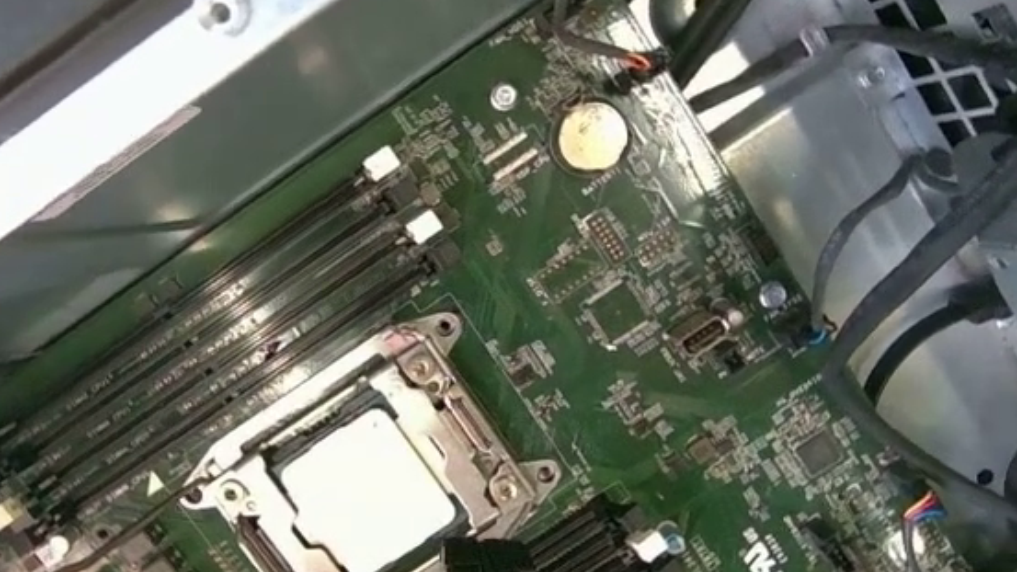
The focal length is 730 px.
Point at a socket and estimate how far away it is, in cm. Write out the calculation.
Position in the image: (370, 477)
Endpoints: (252, 558), (479, 407)
Span in the image = sqrt((479 - 252)^2 + (558 - 407)^2) = 273 px
True span ≈ 8.6 cm
Distance from the camera = focal length * true span / span in the image = 730 * 8.6 / 273 = 23.0 cm
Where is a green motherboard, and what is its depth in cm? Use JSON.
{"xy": [642, 339], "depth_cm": 22.5}
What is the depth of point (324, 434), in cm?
22.2
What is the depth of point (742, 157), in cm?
23.3
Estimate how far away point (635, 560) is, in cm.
22.7
